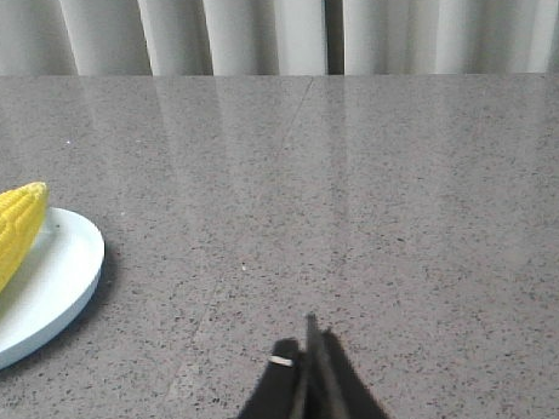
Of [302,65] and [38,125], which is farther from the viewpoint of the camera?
[302,65]

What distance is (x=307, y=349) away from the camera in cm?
10.9

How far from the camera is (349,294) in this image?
15.46 inches

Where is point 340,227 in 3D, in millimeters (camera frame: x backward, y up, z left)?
(-463, -14, -47)

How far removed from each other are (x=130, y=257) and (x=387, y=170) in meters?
0.236

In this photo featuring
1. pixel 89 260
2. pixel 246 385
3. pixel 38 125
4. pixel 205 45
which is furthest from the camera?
pixel 205 45

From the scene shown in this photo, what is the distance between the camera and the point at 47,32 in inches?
32.84

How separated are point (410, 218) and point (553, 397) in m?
0.185

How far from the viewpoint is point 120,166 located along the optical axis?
0.586 m

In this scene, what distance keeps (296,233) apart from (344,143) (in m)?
0.163

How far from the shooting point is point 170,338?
373 mm

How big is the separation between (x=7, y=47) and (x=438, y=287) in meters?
0.709

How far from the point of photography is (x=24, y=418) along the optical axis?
0.329m

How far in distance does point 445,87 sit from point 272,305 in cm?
41.9

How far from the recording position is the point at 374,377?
332 millimetres

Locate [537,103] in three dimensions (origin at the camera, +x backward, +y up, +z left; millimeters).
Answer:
(-634, 113, -275)

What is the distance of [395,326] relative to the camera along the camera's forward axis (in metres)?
0.365

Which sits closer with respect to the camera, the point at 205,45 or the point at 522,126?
the point at 522,126

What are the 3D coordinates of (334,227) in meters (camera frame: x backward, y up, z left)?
(-0.464, -0.014, -0.043)

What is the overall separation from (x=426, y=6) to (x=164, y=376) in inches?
21.64

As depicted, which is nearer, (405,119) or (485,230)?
(485,230)

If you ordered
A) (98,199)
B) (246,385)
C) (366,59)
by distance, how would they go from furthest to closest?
(366,59) → (98,199) → (246,385)

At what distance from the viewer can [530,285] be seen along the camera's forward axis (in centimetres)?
38.5
